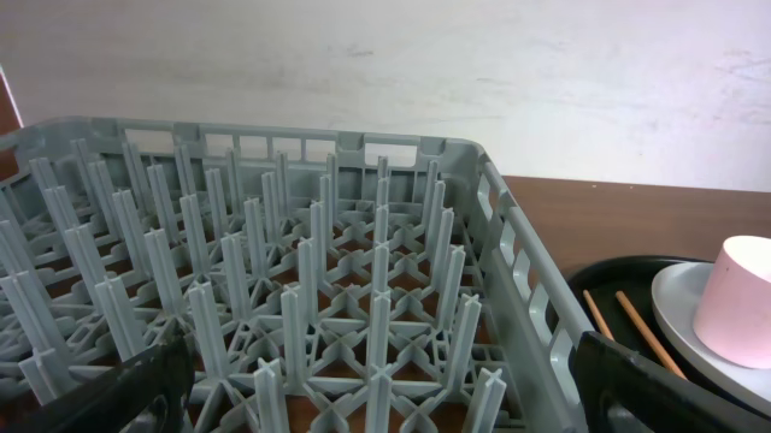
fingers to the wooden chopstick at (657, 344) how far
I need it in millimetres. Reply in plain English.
The gap from the gripper tips to the wooden chopstick at (657, 344) is around 325 millimetres.
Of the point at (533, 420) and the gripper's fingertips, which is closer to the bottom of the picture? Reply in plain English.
The point at (533, 420) is closer to the bottom edge than the gripper's fingertips.
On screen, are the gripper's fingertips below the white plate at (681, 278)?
Yes.
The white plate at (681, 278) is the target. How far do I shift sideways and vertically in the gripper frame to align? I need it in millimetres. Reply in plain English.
The in-plane displacement from the gripper axis to the white plate at (681, 278) amounts to 299 millimetres right and 156 millimetres down.
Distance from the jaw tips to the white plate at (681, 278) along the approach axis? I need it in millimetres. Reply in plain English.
In the pointing direction, the distance still to close between the jaws and the white plate at (681, 278) is 255 millimetres.
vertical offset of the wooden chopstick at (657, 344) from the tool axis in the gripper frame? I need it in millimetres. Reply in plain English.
The up/down offset of the wooden chopstick at (657, 344) from the tool axis, in the gripper's own frame, is 163 millimetres down.
